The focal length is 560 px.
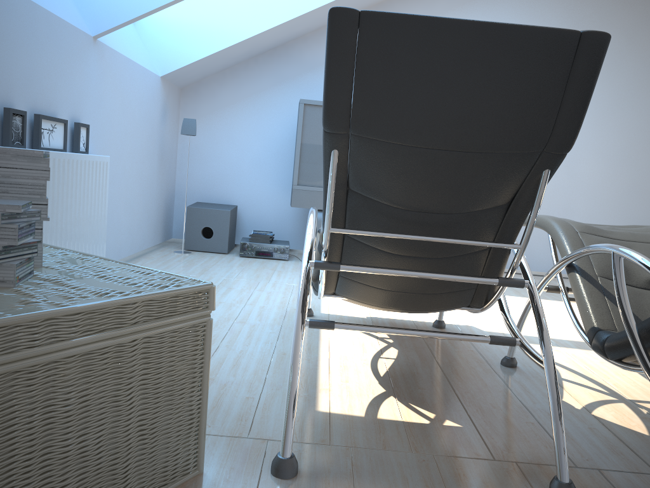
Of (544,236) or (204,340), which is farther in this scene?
(544,236)

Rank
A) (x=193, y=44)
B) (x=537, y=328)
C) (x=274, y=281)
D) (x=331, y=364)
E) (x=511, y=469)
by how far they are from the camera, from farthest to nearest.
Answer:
1. (x=193, y=44)
2. (x=274, y=281)
3. (x=331, y=364)
4. (x=537, y=328)
5. (x=511, y=469)

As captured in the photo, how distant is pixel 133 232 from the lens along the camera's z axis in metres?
4.46

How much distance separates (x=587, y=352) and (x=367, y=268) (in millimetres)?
1746

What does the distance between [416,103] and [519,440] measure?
1.14 metres

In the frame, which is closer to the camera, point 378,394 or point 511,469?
point 511,469

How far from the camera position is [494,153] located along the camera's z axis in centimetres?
163

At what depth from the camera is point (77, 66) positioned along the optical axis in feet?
10.6

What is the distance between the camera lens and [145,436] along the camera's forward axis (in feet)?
4.24

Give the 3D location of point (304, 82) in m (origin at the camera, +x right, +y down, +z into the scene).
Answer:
(-0.20, -1.56, 5.45)

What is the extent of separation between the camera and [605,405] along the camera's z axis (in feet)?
7.35

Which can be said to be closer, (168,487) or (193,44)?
(168,487)

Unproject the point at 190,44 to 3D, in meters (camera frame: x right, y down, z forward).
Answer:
(-1.14, -1.68, 4.75)

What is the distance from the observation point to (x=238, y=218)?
561 centimetres

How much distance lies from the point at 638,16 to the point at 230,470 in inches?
226

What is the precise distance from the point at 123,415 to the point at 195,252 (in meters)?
3.98

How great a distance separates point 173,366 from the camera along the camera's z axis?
4.43 ft

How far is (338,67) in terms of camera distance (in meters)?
1.52

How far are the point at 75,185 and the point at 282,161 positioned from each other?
2680 millimetres

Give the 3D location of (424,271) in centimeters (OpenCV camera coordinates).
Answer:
(34, 9, 190)

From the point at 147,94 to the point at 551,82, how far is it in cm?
368

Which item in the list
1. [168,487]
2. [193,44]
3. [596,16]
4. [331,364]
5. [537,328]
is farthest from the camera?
[596,16]

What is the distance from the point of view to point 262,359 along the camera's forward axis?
2412 mm
